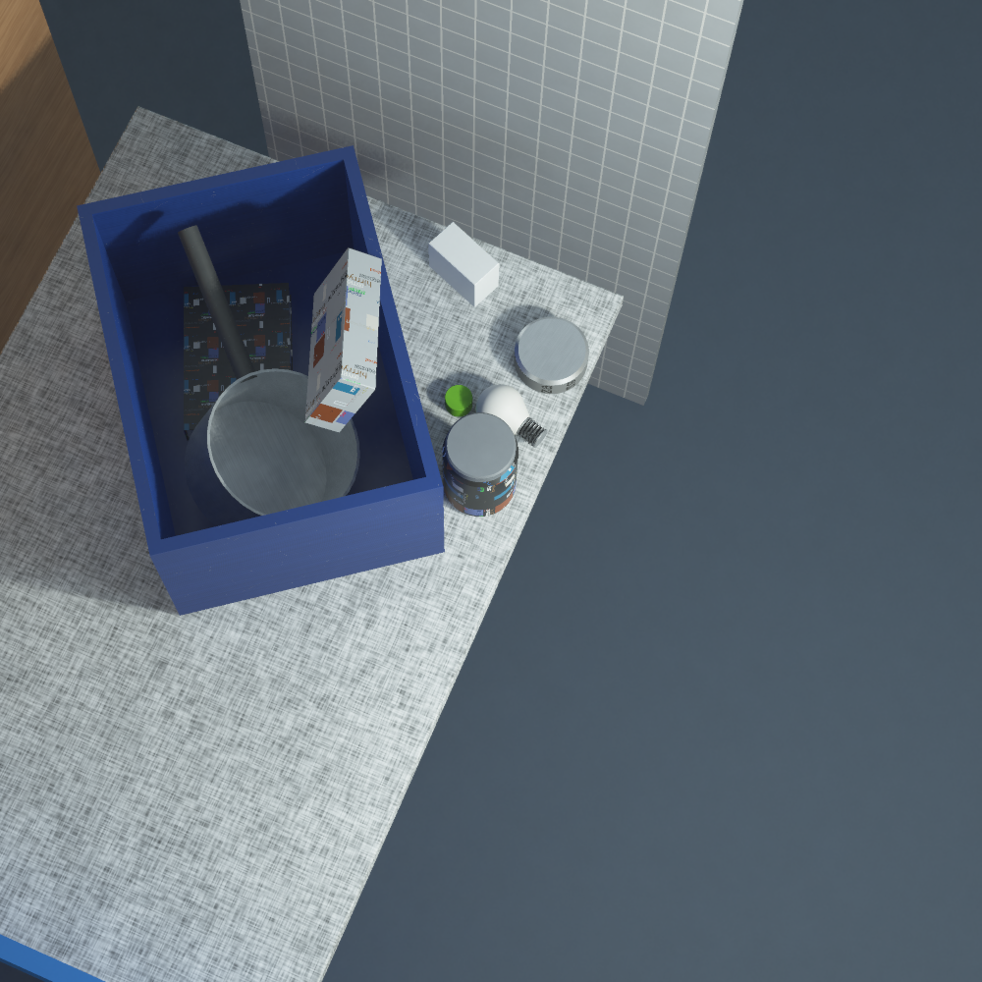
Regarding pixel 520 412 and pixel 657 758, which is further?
pixel 657 758

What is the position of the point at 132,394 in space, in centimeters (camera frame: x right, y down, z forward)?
(-37.2, -10.0, 202.3)

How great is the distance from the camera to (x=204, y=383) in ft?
7.21

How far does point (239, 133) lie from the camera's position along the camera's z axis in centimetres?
342.0

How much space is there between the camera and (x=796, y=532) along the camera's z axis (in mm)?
3191

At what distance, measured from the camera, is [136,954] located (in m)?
2.03

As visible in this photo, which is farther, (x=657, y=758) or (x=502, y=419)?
(x=657, y=758)

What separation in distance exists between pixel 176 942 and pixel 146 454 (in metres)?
0.51

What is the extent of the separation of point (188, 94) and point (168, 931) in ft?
6.02

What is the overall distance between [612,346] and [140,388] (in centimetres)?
109.3

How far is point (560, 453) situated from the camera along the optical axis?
10.600ft

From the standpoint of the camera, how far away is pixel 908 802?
9.996 ft

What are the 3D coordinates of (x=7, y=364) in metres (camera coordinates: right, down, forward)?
(-0.555, -0.145, 2.242)

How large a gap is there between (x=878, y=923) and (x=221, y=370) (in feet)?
4.69

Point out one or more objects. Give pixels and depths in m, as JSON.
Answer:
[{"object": "can", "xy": [551, 354], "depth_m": 2.218}, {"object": "box", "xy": [344, 341], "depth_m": 1.971}]

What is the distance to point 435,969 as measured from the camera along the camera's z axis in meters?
2.95

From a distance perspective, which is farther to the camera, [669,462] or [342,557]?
[669,462]

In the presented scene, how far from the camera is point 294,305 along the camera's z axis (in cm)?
226.9
